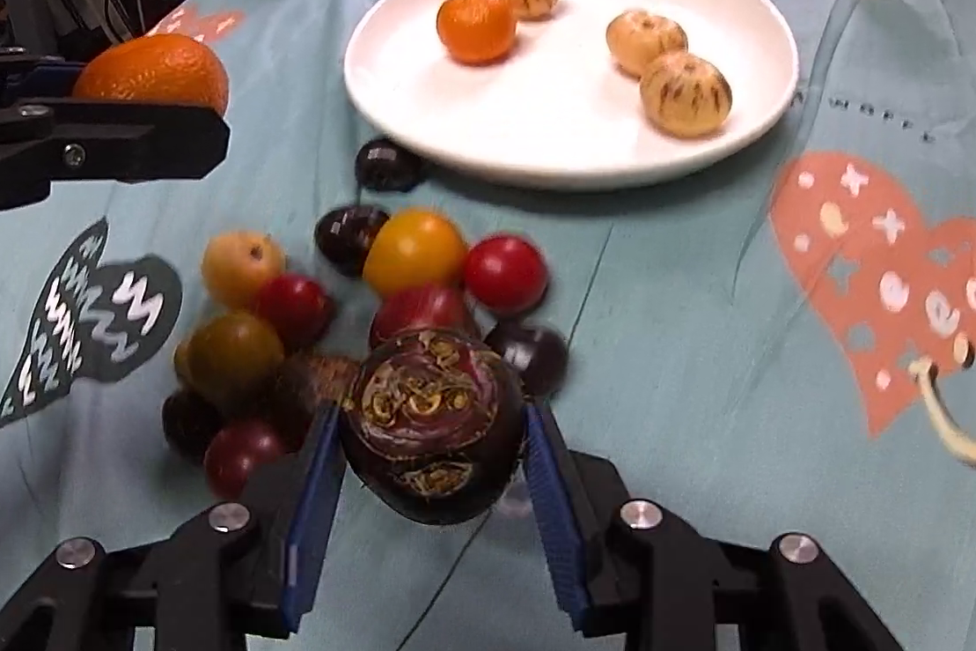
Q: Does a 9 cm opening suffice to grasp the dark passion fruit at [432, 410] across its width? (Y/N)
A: Y.
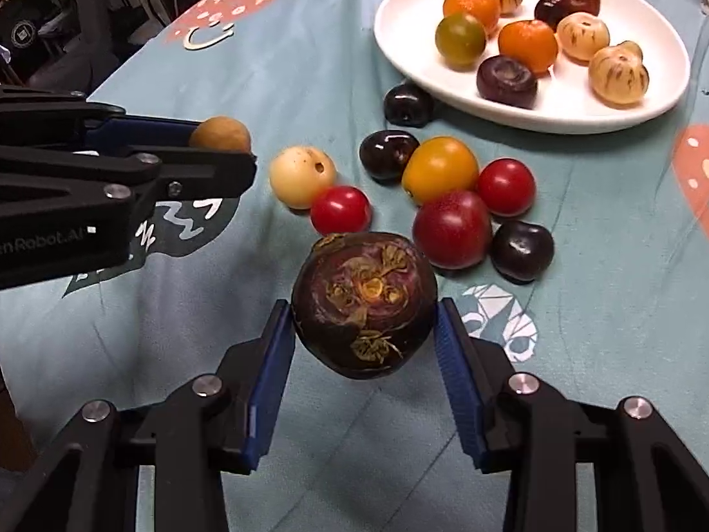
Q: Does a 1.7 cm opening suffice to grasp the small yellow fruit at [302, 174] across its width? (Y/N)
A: N.
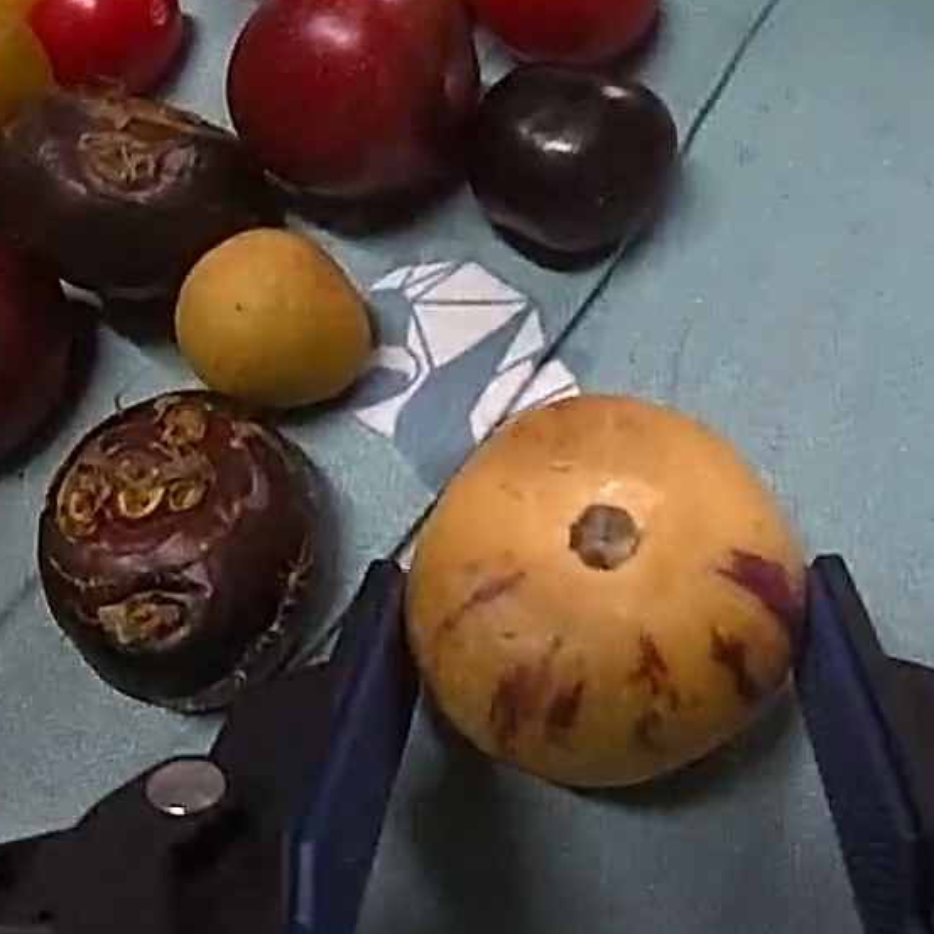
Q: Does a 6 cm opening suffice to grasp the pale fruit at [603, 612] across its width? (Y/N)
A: Y.
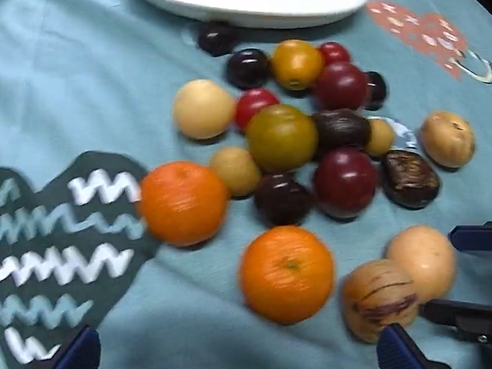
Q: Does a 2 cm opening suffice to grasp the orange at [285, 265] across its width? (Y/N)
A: N.
